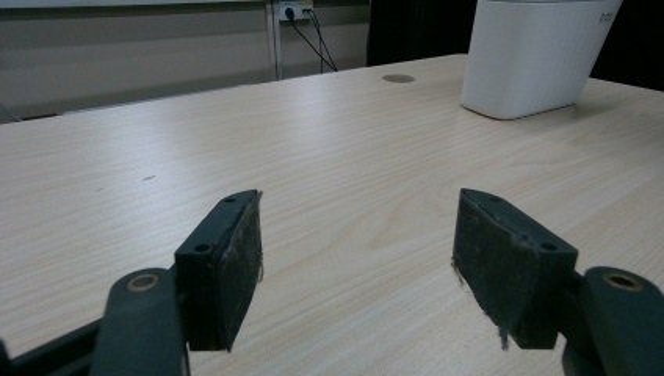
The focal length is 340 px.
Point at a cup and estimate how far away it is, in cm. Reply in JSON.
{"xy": [531, 60], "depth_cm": 32.1}
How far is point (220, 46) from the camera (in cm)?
144.2
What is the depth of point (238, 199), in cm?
9.2
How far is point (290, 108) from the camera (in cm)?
38.7
